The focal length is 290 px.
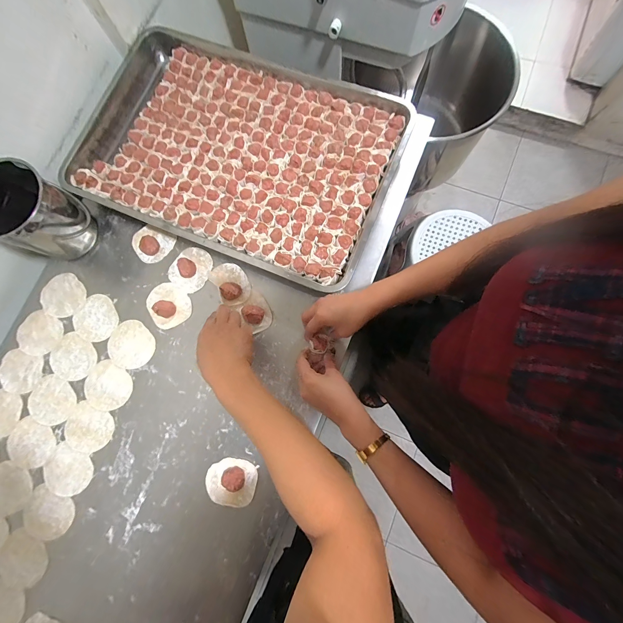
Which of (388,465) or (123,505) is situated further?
(123,505)

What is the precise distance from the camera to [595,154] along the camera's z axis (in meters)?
1.29

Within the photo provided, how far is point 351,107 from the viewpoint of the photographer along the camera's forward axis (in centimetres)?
54.5

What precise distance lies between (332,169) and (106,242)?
45.7 cm

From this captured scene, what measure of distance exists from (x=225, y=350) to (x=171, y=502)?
0.29 meters

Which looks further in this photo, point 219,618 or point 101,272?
point 101,272

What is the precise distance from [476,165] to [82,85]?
1.52 meters

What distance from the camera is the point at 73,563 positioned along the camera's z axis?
1.507 ft

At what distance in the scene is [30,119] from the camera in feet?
1.66

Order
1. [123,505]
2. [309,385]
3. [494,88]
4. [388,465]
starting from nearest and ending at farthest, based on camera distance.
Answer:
[388,465]
[309,385]
[123,505]
[494,88]

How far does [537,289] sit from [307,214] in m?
0.41

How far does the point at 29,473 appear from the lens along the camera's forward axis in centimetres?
48.9

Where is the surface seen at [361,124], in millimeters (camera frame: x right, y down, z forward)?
(93, -351, 538)

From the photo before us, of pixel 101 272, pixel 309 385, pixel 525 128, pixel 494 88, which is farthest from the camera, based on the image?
pixel 525 128

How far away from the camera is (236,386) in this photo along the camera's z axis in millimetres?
360

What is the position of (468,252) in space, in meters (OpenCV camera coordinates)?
(0.192, -0.072, 0.353)

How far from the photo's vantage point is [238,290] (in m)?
0.52

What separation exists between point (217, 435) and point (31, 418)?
332mm

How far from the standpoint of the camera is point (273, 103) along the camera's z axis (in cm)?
56.2

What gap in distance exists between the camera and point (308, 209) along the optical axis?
52.4 cm

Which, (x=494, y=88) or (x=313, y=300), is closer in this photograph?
(x=313, y=300)

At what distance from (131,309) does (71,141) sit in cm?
35.2

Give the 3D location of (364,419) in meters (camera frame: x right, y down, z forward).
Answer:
(0.075, 0.151, 0.402)
